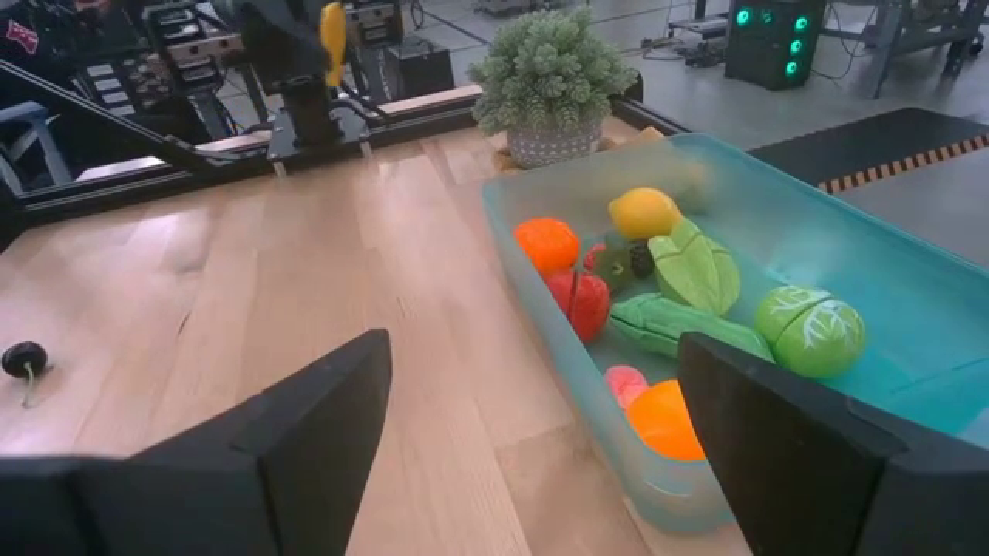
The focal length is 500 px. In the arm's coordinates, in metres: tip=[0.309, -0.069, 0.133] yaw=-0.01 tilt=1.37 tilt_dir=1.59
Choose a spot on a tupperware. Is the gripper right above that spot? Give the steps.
Tupperware: pixel (912, 294)
Spot straight below the gripper: below the picture
Gap right in the picture ≈ 0.201 m
Gap up in the picture ≈ 0.135 m
Picture right, in the arm's axes = (cos(yaw), sin(yaw)) = (cos(-0.01), sin(-0.01)) = (1.000, -0.010)
Picture up, in the arm's axes = (-sin(yaw), cos(yaw)) = (0.010, 1.000)
Move = gap right × picture right + gap up × picture up = 0.201 × (1.000, -0.010) + 0.135 × (0.010, 1.000) = (0.202, 0.133) m
Goal = tip + move = (0.309, -0.069) + (0.202, 0.133) = (0.511, 0.064) m
Length of the move = √(0.202² + 0.133²) = 0.242 m
Lined up (within 0.02 m)? 0.242 ≥ 0.02, so no
